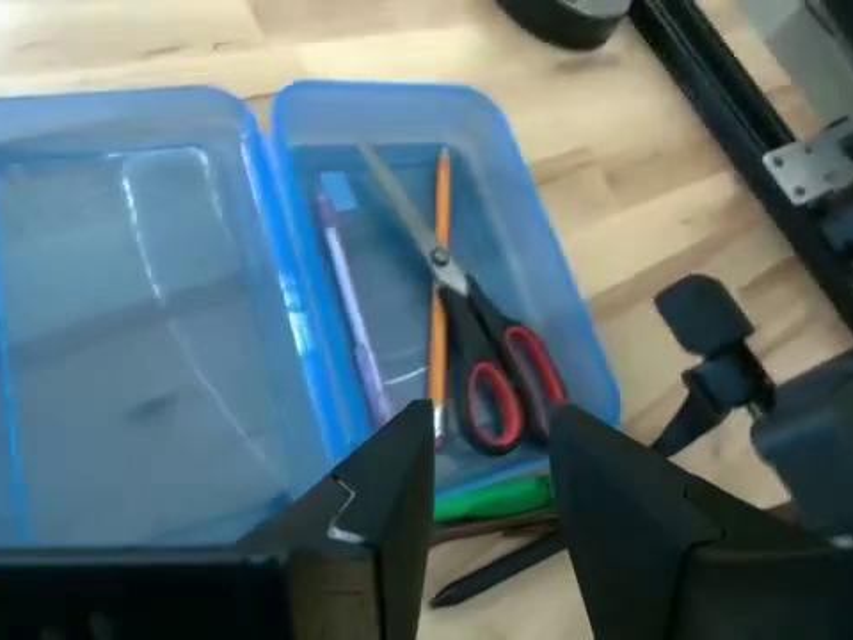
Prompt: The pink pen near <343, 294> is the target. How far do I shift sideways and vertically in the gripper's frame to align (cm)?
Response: Move 6.2 centimetres to the left and 3.3 centimetres down.

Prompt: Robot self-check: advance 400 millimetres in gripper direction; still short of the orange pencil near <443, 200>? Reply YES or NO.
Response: NO

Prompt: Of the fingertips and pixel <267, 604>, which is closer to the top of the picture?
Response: The fingertips are nearer the top of the picture than pixel <267, 604>.

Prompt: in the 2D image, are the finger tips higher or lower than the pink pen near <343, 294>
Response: In the 2D image, the finger tips appear lower than the pink pen near <343, 294>.

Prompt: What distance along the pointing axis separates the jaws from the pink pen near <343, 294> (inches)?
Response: About 7.7 inches, forward only.

